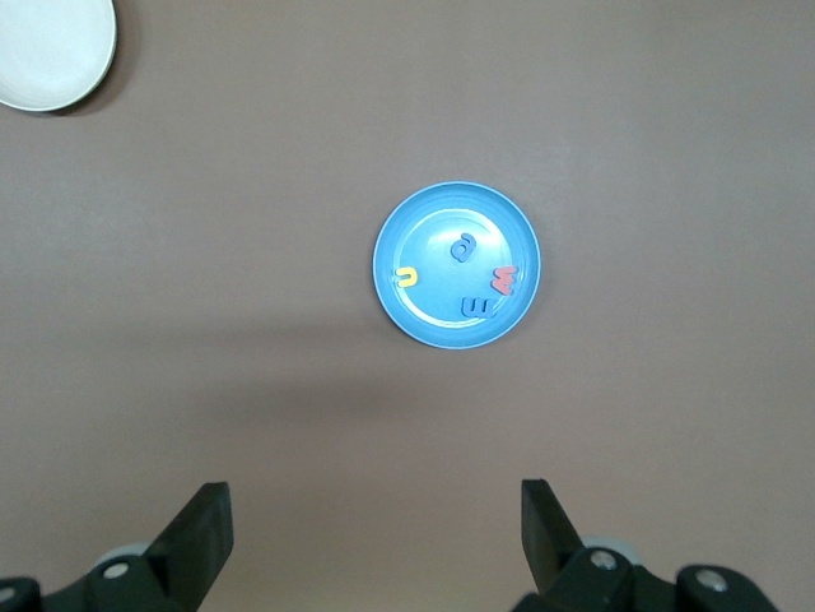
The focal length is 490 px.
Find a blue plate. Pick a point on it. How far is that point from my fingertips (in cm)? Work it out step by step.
Where the fingertips would meet: at (377, 487), depth ≈ 16.4 cm
Blue plate: at (433, 325), depth ≈ 60.2 cm
Forward = object depth - fingertip depth = 60.2 - 16.4 = 43.8 cm
Right of the fingertips ≈ 3.9 cm
Down from the fingertips ≈ -3.8 cm
Total distance = √(forward² + right² + down²) = √(43.8² + 3.9² + (-3.8)²) = 44.1 cm
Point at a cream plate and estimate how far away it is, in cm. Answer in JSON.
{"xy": [51, 51], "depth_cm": 58.2}
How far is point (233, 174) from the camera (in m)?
0.601
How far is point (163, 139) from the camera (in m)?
0.599
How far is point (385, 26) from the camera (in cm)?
57.7
